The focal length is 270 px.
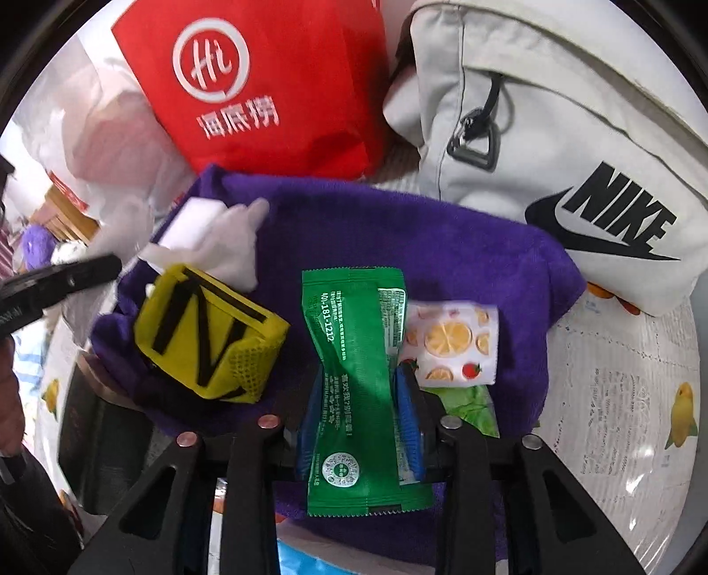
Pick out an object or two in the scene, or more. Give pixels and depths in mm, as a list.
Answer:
- yellow pouch (204,336): 155 mm
- green packet (354,354): 122 mm
- purple towel (420,230): 186 mm
- sponge (195,221): 200 mm
- fruit-print packet (455,341): 136 mm
- red bag (266,89): 155 mm

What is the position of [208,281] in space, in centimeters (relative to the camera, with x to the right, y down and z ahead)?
(-10.0, -1.2, 16.1)

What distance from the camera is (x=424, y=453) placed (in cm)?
6.8

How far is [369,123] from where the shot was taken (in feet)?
0.61

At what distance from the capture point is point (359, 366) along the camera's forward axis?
4.72 inches

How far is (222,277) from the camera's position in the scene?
0.16 metres

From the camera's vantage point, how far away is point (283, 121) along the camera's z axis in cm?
18.2

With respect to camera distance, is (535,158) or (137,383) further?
(137,383)

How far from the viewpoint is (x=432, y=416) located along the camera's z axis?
3.23 inches

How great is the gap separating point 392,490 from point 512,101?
210mm

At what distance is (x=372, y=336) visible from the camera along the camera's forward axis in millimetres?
125

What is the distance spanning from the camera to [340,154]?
208 mm

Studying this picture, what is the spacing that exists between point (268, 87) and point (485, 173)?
0.563 feet

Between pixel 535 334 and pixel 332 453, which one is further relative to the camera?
pixel 535 334

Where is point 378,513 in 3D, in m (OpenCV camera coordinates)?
(0.008, 0.092, 0.091)

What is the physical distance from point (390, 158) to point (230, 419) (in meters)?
0.27

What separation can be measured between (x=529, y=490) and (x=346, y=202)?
0.20 m

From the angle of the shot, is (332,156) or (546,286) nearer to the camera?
(546,286)
